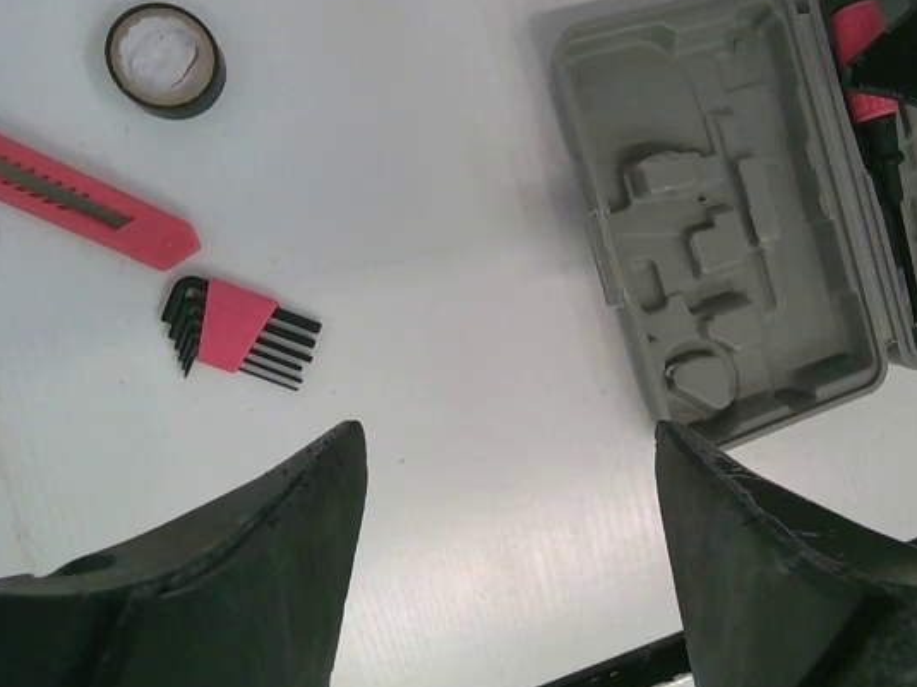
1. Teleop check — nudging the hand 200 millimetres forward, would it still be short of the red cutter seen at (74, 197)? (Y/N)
N
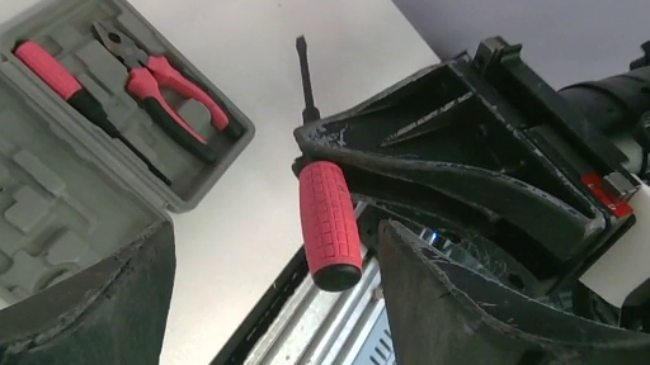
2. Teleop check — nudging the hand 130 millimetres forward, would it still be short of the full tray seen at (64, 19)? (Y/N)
Y
